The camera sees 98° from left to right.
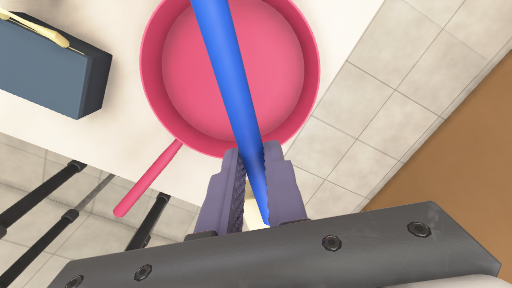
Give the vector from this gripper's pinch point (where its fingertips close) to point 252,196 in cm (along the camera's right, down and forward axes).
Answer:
(-0.2, 3.1, 1.7)

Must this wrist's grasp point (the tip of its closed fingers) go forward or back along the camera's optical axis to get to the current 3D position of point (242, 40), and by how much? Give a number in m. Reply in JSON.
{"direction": "forward", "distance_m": 0.188}

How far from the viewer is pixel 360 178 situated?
4.350 feet

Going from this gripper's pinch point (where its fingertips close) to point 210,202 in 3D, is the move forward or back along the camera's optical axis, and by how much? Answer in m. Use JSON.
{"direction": "back", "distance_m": 0.051}

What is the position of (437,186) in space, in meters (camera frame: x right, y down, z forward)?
(0.865, 0.202, 1.058)

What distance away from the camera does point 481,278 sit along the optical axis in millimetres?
42

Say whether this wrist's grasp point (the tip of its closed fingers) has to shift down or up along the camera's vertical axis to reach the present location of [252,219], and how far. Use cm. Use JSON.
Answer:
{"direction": "down", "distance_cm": 5.3}

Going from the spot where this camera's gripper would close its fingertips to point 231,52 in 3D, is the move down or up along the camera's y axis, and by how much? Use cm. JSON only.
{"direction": "up", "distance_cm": 5.2}

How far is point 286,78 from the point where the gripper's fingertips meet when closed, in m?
0.25

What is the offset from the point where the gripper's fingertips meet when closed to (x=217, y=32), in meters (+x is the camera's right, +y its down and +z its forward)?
(-0.016, -0.058, -0.055)

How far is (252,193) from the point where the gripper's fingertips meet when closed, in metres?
0.04

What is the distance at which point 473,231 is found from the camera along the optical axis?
0.86 metres

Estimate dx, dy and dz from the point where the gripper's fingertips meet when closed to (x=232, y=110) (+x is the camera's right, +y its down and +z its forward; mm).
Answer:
(-12, -27, -33)

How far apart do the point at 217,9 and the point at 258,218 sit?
5.87 inches

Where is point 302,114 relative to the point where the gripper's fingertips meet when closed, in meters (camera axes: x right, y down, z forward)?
(0.076, -0.056, 0.206)

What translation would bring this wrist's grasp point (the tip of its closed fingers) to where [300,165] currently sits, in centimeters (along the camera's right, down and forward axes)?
(25.8, 11.6, 113.2)

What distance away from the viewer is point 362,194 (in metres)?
1.38

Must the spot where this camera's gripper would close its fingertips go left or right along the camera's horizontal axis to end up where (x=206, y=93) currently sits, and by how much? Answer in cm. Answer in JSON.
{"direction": "left", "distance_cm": 8.3}
